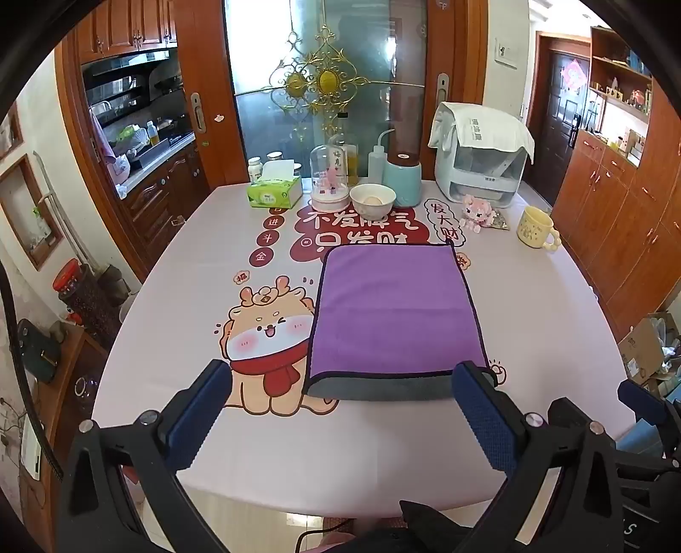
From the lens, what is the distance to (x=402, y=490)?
258 millimetres

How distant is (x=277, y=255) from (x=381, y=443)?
0.426 meters

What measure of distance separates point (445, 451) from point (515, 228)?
63.5cm

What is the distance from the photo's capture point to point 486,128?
1.666ft

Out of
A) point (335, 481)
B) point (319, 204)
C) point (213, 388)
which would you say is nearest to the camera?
point (213, 388)

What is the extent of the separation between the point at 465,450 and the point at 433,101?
87.8 cm

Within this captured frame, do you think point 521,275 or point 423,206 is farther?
point 423,206

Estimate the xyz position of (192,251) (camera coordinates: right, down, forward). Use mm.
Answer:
(-374, -94, 592)

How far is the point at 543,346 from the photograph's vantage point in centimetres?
37.7

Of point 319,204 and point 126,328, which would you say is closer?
point 126,328

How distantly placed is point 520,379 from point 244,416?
444mm

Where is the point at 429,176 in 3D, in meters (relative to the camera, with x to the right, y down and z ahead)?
(0.310, -0.383, 0.805)

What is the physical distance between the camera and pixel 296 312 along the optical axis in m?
0.458

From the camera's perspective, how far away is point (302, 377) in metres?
0.375

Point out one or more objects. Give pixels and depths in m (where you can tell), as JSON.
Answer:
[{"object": "purple towel", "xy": [394, 311], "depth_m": 0.447}, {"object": "yellow mug", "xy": [536, 228], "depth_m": 0.516}, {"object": "glass dome", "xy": [330, 179]}, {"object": "white bowl", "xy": [373, 200], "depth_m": 0.630}, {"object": "pink plush toy", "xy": [477, 213], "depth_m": 0.574}, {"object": "teal appliance", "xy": [402, 179], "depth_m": 0.610}]

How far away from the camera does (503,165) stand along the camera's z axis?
0.579 meters

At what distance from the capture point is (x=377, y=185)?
645mm

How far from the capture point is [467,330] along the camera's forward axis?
1.352 ft
